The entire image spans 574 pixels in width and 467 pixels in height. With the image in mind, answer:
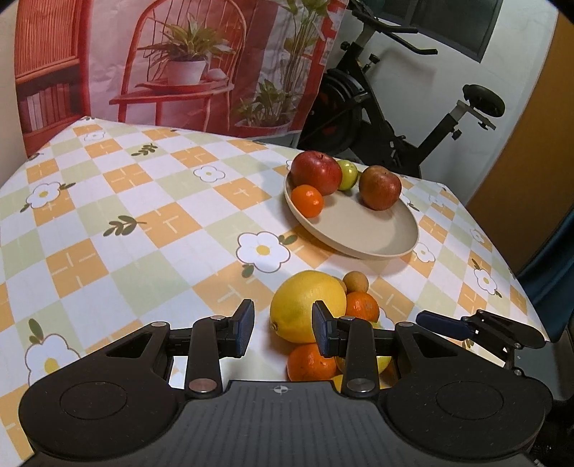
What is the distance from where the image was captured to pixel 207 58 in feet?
2.27

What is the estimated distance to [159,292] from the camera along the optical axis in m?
0.21

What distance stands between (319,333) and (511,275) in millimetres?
514

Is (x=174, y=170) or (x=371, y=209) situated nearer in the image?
(x=174, y=170)

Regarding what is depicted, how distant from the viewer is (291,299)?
7.33 inches

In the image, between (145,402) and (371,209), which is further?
(371,209)

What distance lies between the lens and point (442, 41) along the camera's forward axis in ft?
3.07

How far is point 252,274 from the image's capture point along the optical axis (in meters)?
0.25

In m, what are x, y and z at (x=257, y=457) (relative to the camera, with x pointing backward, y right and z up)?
(-0.038, -0.005, -0.040)

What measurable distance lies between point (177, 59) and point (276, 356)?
830mm

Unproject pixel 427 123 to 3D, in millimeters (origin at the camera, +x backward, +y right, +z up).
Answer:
(-1187, 782, 641)

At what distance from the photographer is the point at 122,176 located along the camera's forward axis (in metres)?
0.30

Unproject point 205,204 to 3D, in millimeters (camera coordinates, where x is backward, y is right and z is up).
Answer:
(-304, -88, 45)

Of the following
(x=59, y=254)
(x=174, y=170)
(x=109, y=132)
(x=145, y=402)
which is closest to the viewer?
(x=145, y=402)

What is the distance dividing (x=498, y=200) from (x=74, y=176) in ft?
3.47

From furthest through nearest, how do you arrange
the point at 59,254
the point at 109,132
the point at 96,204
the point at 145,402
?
the point at 109,132 > the point at 96,204 > the point at 59,254 > the point at 145,402

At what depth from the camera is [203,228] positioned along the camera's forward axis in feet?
0.91

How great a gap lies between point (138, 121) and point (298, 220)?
0.68 m

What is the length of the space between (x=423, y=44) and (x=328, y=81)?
0.60 metres

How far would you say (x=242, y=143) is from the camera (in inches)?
17.43

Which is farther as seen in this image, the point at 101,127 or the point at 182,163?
the point at 101,127

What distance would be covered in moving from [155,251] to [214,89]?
790 millimetres

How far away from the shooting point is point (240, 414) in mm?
51
